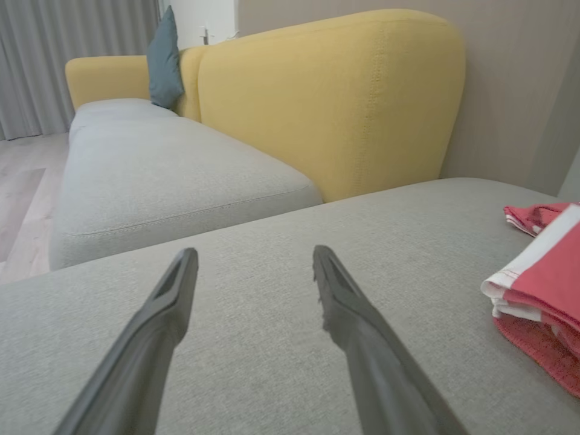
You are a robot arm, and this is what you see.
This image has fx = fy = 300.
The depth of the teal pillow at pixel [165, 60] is 1560 millimetres.
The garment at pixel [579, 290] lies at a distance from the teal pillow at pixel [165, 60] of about 1849 millimetres.
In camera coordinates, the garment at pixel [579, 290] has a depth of 202 millimetres.
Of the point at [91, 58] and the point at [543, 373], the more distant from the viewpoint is the point at [91, 58].
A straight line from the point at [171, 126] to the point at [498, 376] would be 1205 millimetres long.
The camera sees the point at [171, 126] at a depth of 1135 millimetres.
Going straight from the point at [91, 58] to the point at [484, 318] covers 2914 millimetres.
